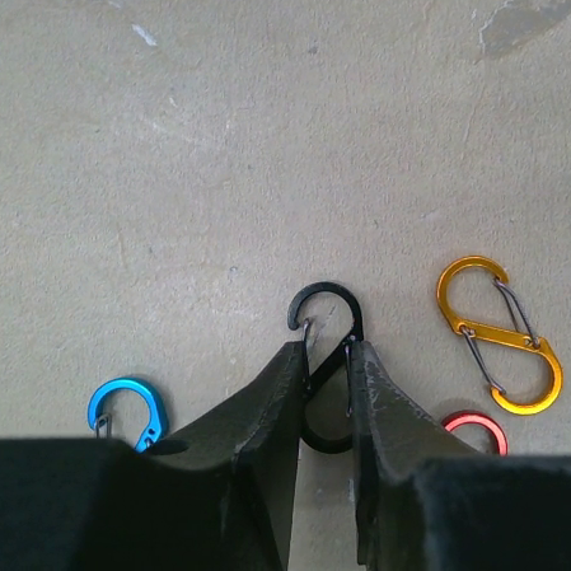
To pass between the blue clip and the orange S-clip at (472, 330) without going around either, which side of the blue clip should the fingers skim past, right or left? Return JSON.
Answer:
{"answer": "right"}
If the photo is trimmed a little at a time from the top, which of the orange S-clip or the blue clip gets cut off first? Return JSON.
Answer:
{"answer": "the orange S-clip"}
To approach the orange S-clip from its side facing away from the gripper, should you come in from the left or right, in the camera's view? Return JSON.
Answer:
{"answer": "right"}
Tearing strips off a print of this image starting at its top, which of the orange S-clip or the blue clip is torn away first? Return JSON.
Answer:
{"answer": "the orange S-clip"}
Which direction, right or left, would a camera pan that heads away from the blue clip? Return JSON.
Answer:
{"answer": "right"}
